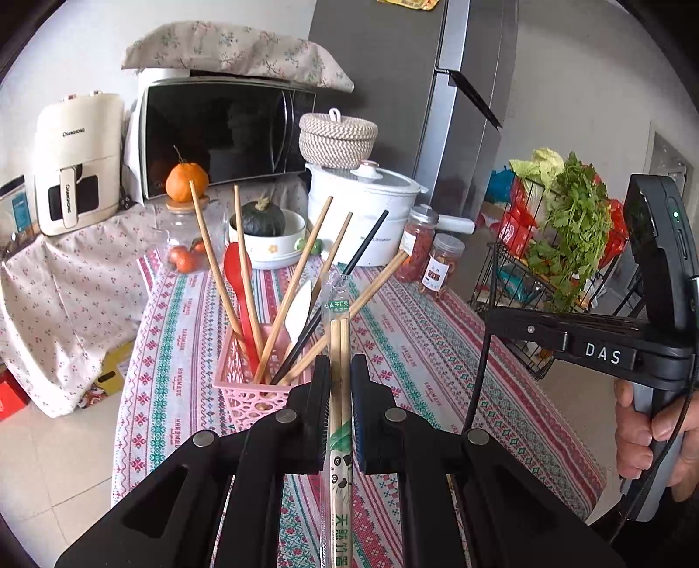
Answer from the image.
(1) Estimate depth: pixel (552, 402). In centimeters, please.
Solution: Approximately 31.4 cm
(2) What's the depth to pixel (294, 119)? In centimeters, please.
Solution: Approximately 60.2 cm
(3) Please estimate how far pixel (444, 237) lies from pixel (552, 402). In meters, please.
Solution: Approximately 0.362 m
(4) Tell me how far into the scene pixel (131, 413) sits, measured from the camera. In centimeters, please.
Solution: Approximately 21.9 cm
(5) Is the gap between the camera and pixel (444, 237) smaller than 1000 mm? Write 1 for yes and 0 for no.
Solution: 1
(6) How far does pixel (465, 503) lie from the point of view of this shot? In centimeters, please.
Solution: Approximately 4.8 cm
